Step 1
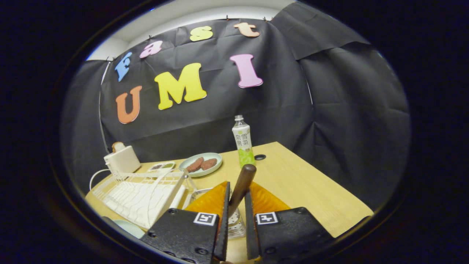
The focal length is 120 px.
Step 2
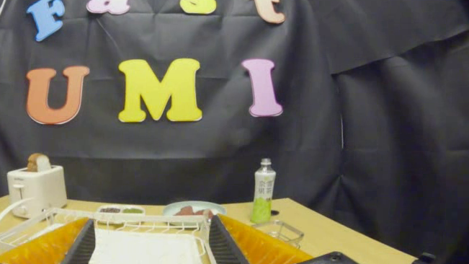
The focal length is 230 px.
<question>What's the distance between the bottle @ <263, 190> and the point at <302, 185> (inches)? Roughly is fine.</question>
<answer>~20 inches.</answer>
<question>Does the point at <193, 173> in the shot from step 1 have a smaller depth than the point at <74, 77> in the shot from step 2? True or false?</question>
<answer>True.</answer>
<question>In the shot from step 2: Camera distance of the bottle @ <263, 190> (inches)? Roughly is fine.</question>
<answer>~26 inches.</answer>
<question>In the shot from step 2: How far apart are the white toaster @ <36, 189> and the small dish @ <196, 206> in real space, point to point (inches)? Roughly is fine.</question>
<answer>~21 inches.</answer>
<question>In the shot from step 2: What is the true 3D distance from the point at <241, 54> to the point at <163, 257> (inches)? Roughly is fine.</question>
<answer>~40 inches.</answer>
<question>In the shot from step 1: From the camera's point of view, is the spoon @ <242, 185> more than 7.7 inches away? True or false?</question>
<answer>False.</answer>
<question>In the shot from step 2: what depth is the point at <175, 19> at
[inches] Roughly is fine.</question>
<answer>~39 inches.</answer>
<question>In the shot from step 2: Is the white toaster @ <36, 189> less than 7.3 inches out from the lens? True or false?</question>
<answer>False.</answer>
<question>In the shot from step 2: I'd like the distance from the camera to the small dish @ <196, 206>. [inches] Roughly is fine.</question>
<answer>~30 inches.</answer>
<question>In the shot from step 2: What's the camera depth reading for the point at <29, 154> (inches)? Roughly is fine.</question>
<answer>~27 inches.</answer>
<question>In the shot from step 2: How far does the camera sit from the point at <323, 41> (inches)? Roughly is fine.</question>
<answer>~46 inches.</answer>
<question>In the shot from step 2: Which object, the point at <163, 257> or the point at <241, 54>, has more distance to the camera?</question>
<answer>The point at <241, 54>.</answer>
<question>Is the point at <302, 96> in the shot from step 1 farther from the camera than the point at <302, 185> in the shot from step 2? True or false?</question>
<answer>False.</answer>
